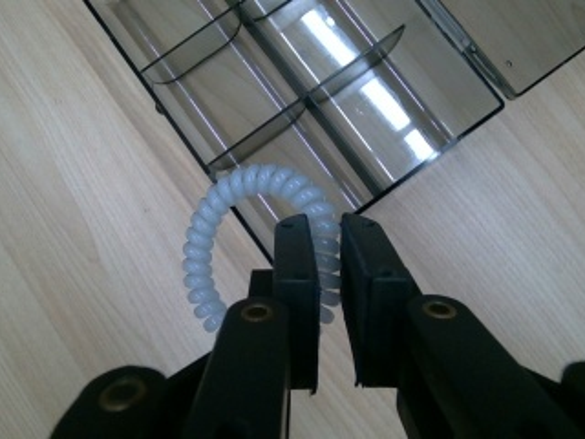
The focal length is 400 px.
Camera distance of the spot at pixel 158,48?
8.7 inches
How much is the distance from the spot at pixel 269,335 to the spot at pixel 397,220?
6.4 inches
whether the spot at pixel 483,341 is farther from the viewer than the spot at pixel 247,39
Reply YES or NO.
NO
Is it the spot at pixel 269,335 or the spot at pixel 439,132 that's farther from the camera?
the spot at pixel 439,132
